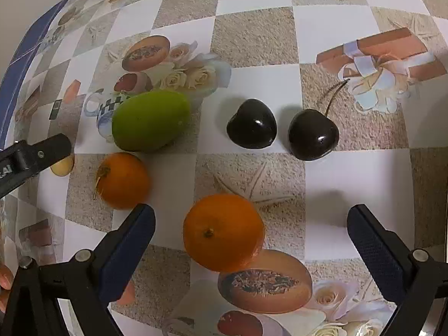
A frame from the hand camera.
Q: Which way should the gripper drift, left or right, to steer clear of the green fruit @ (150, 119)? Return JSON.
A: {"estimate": "right"}
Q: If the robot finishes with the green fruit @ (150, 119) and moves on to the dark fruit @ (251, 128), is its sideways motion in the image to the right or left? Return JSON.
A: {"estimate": "right"}
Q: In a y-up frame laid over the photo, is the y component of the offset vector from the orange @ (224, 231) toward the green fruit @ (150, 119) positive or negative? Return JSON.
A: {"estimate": "positive"}
